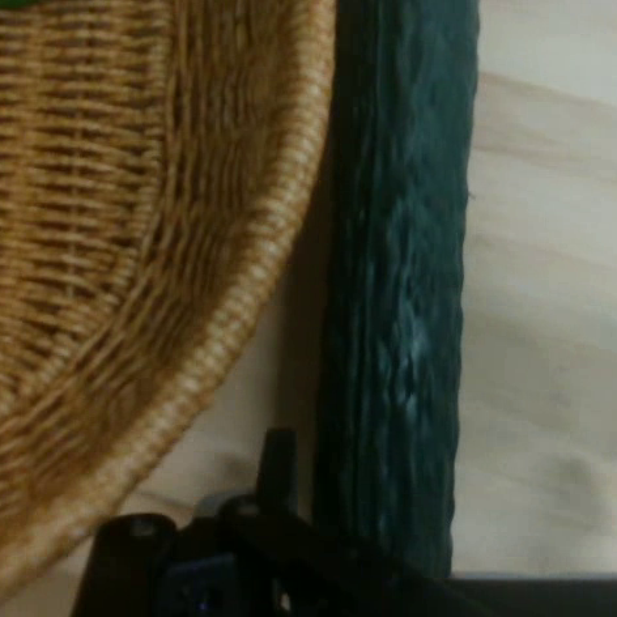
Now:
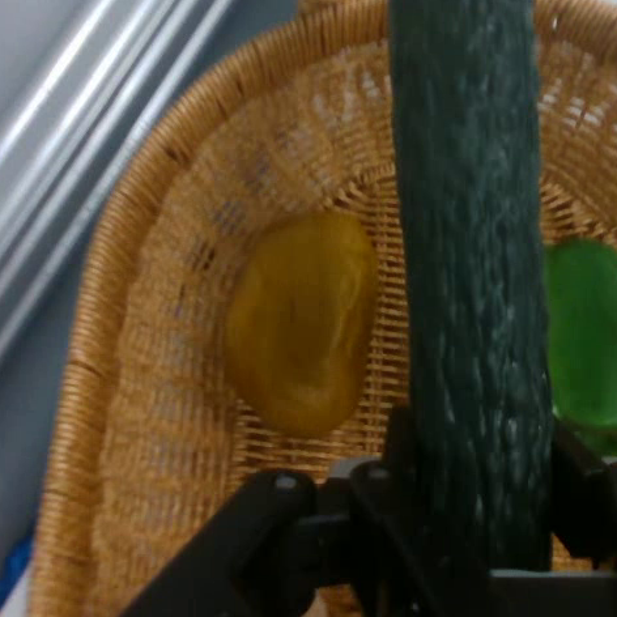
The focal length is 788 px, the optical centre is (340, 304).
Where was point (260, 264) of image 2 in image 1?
out of view
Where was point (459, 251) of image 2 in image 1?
moved
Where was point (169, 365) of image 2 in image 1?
out of view
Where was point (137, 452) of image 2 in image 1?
out of view
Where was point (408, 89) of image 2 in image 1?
moved
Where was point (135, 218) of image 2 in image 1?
out of view
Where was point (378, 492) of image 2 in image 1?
on the gripper
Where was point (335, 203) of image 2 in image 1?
out of view
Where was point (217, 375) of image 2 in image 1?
out of view
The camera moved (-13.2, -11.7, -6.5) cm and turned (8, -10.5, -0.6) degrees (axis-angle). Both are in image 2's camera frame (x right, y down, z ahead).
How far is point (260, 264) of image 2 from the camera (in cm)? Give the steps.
Match in image 1: out of view, so can't triangulate
Depth ~ 30.0 cm
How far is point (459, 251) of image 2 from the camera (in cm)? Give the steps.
Match in image 1: it moved, so can't triangulate
Depth ~ 14.1 cm
